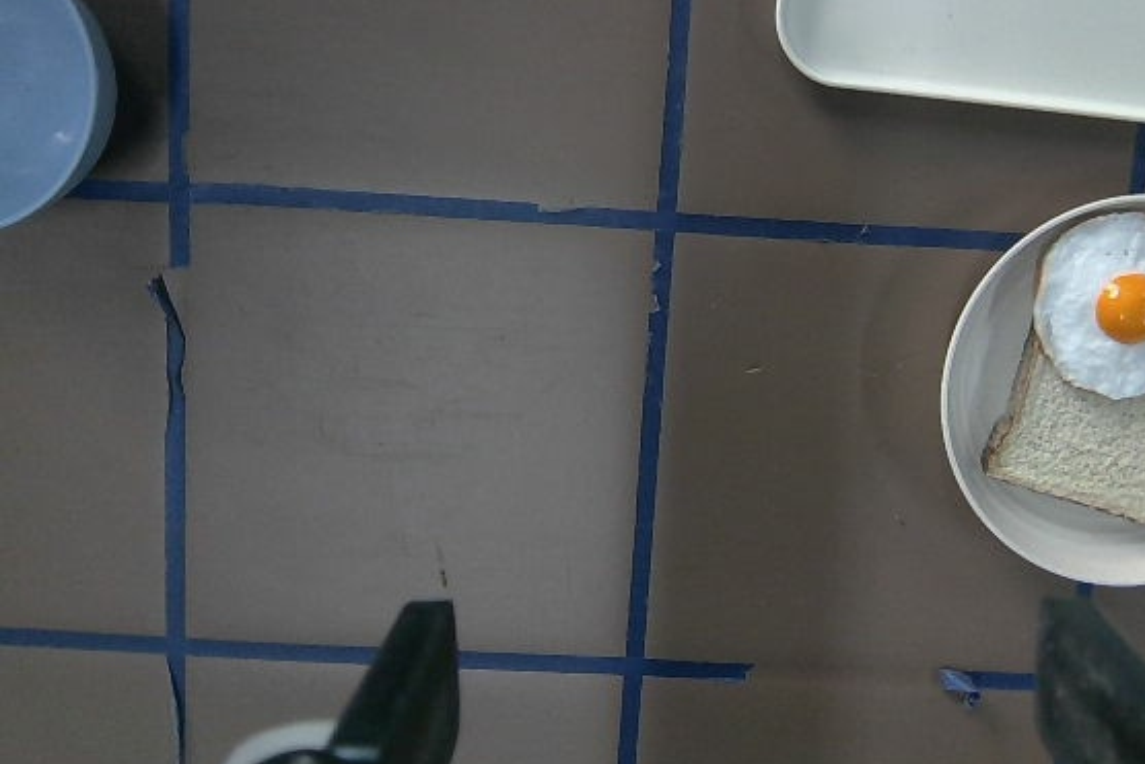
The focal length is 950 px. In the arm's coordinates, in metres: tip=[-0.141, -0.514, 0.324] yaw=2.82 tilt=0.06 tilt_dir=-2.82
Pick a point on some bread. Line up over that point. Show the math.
Bread: at (1127, 458)
Where the gripper would land: (664, 344)
Error right in the image ≈ 0.234 m
Error up in the image ≈ -0.062 m
Image right, in the arm's axes = (cos(yaw), sin(yaw)) = (cos(2.82), sin(2.82)) = (-0.949, 0.316)
Image up, in the arm's axes = (-sin(yaw), cos(yaw)) = (-0.316, -0.949)
Move = error right × image right + error up × image up = 0.234 × (-0.949, 0.316) + (-0.062) × (-0.316, -0.949) = (-0.202, 0.133) m
Target = tip + move = (-0.141, -0.514) + (-0.202, 0.133) = (-0.343, -0.381) m
Distance to move = √((-0.202)² + 0.133²) = 0.242 m
Lined up before the move (within 0.02 m)? 0.242 ≥ 0.02, so no
